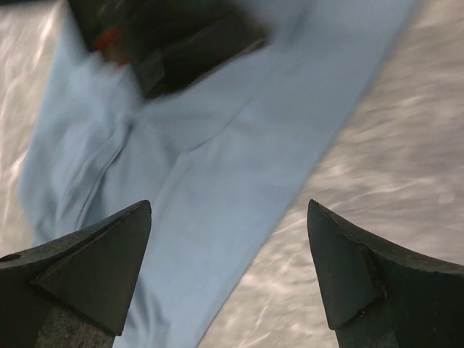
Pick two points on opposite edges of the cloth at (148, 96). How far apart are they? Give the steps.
Actual size ≈ 28.6 cm
Edges: (61, 38), (296, 194)
Apparent size = √((296 − 61)² + (194 − 38)²) = 282 px
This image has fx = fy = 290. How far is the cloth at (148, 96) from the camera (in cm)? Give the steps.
Depth = focal length × actual size ÷ apparent size = 290 × 28.6 ÷ 282 = 29.4 cm
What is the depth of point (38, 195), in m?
0.337
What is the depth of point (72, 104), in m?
0.303
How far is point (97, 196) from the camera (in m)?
0.315
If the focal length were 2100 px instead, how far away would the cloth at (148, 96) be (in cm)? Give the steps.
Depth = focal length × actual size ÷ apparent size = 2100 × 28.6 ÷ 282 = 213.0 cm
